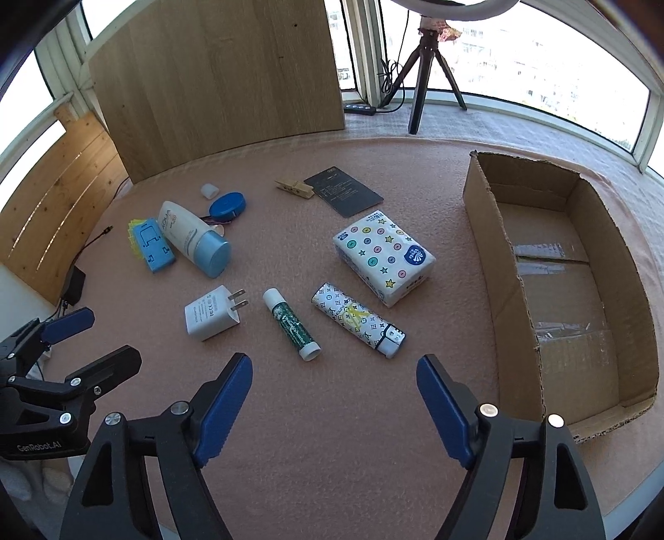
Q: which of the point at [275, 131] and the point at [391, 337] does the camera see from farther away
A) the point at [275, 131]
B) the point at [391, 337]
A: A) the point at [275, 131]
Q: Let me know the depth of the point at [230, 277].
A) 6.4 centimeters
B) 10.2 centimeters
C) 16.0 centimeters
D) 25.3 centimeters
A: D) 25.3 centimeters
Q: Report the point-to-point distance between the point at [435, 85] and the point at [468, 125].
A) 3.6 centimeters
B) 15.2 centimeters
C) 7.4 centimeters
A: B) 15.2 centimeters
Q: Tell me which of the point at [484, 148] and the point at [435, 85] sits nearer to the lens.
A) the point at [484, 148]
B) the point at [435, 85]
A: A) the point at [484, 148]
